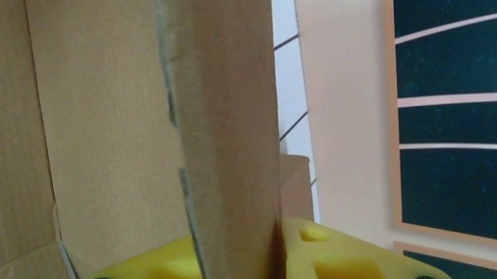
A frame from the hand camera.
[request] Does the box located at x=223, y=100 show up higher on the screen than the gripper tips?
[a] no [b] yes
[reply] b
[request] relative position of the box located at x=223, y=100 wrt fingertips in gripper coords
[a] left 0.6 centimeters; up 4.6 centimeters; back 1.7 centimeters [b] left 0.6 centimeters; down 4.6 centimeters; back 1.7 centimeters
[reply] a
